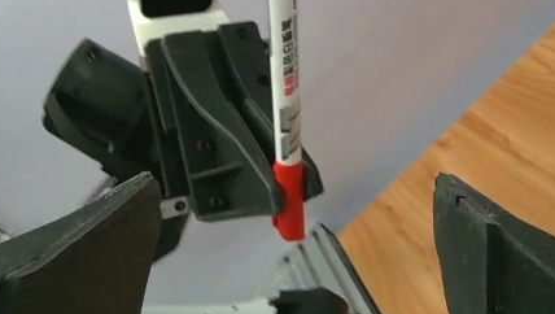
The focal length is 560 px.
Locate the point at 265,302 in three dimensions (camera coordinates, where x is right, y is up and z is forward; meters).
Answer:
(-0.010, -0.141, 0.554)

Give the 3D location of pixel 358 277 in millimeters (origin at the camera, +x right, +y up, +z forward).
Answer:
(108, -156, 736)

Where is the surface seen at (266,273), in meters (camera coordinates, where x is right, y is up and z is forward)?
(-0.014, -0.179, 0.885)

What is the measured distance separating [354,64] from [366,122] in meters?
0.09

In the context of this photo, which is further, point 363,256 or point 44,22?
point 363,256

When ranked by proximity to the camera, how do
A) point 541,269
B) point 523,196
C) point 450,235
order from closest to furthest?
1. point 541,269
2. point 450,235
3. point 523,196

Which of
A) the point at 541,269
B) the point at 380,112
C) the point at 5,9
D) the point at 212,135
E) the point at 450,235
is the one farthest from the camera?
the point at 380,112

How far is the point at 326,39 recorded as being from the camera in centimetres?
76.1

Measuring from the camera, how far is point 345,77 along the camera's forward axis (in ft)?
2.58

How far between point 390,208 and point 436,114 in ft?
0.56

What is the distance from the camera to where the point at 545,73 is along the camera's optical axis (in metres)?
0.72

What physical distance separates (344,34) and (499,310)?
2.293 ft

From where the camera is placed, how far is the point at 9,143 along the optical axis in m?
0.73

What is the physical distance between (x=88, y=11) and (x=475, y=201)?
0.66 metres

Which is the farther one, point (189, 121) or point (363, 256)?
point (363, 256)

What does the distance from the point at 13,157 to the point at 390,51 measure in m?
0.53

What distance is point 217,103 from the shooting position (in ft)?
0.88

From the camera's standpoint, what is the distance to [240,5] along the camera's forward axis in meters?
0.72

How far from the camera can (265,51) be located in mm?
300

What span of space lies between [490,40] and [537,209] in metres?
0.32

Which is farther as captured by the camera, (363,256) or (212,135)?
(363,256)

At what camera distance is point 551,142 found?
0.63m

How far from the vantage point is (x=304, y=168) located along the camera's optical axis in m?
0.23
